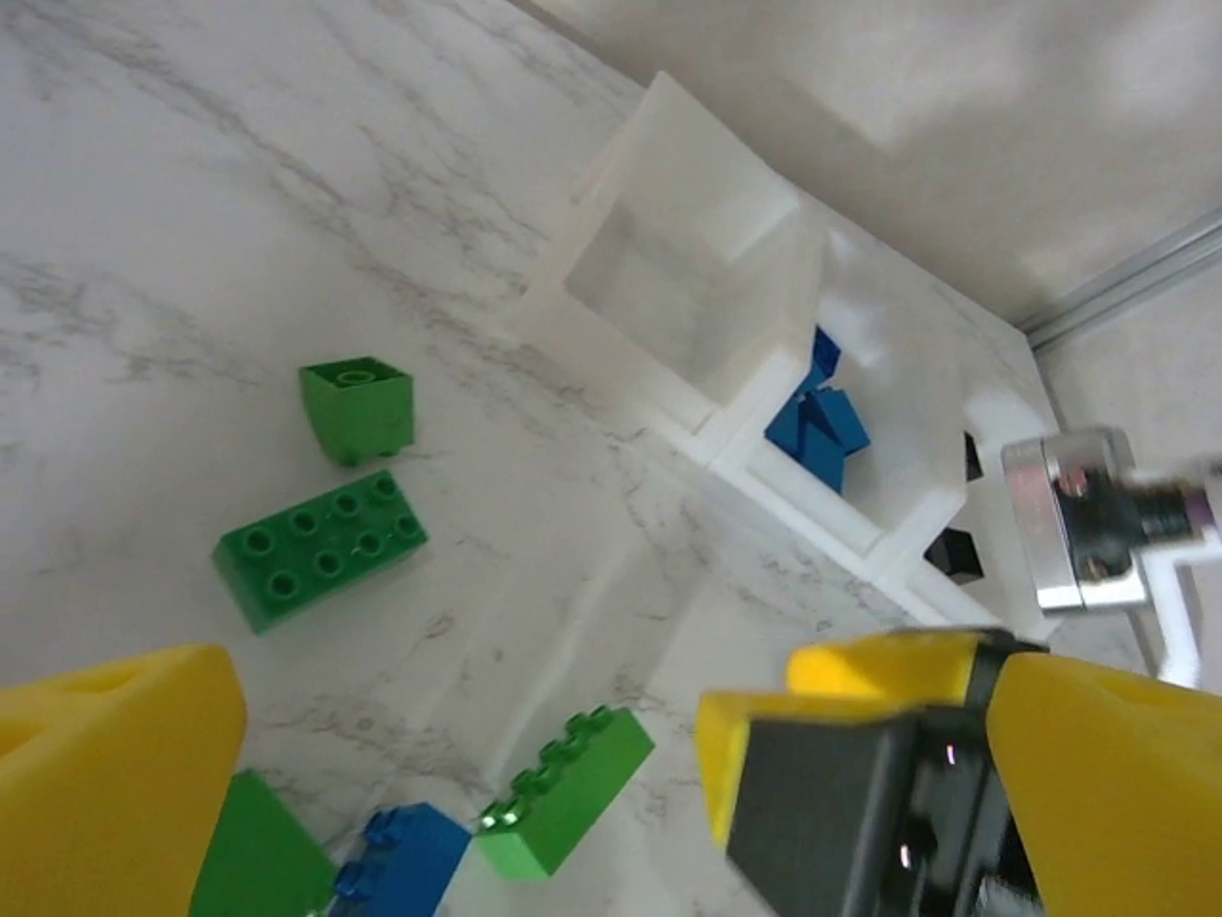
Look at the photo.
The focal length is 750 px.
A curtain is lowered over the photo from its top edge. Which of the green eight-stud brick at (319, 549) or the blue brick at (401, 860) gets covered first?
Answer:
the green eight-stud brick
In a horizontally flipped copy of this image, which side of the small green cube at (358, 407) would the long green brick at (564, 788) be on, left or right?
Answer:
left
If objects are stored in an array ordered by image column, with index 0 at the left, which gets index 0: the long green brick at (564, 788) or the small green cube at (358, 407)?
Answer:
the small green cube
